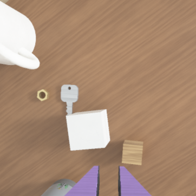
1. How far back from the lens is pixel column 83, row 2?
306 mm.
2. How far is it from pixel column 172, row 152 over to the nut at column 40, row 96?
176 mm.
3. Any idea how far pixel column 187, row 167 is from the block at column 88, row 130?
127 mm.
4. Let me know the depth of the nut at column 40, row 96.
317 mm.
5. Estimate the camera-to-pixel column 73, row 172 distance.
317 mm.
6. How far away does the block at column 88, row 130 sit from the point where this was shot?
270 mm.
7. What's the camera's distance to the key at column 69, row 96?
310 mm.
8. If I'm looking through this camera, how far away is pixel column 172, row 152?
291 mm.
